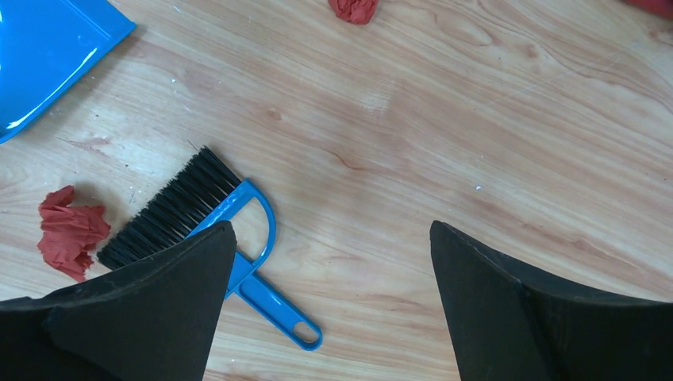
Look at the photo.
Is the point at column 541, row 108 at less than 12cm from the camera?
No

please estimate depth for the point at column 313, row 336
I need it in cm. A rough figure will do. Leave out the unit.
26

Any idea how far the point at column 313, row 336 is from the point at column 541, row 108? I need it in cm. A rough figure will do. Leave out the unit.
24

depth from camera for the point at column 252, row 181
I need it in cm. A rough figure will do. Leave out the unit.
23

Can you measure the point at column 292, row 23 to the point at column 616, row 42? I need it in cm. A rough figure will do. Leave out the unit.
23

